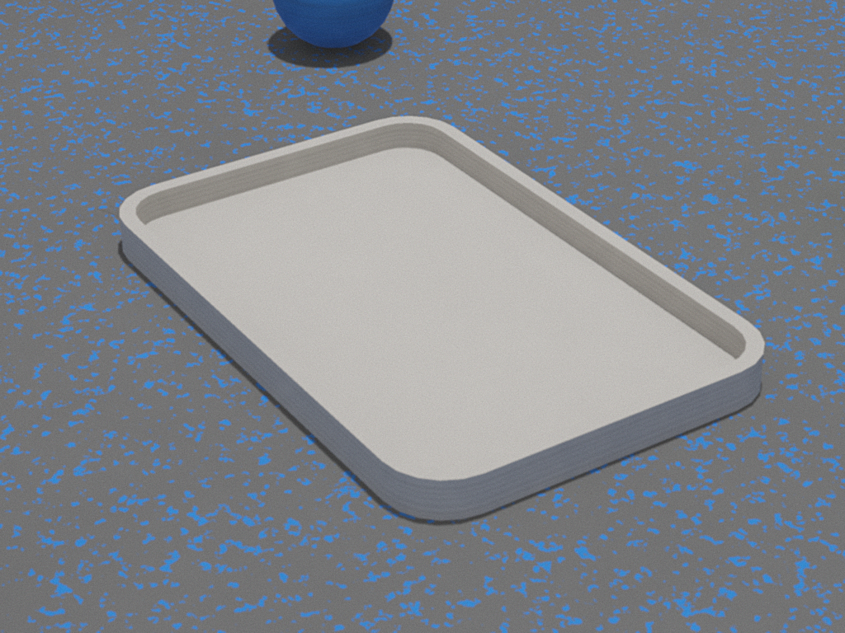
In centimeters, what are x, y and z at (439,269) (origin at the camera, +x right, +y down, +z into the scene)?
(0.5, -1.3, 56.1)

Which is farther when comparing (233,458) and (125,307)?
(125,307)

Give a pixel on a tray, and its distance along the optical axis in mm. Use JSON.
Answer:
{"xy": [439, 313], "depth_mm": 541}

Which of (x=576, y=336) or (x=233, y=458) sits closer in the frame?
(x=233, y=458)

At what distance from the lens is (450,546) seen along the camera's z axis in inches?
18.08

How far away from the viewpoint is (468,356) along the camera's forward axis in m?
0.522

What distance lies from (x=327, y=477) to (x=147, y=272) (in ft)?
0.360

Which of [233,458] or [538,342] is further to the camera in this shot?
[538,342]

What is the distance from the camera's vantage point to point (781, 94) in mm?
662

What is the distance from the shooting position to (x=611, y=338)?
0.529 m

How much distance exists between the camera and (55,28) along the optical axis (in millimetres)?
716

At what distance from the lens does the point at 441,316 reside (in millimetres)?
540

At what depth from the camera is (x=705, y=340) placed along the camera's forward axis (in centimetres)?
52.7

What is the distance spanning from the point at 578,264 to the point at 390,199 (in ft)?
0.218

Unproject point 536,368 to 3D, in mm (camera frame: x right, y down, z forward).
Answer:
(29, 13, 517)

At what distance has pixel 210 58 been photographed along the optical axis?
0.692 metres

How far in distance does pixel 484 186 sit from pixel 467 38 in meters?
0.117

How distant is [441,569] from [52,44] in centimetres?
32.3
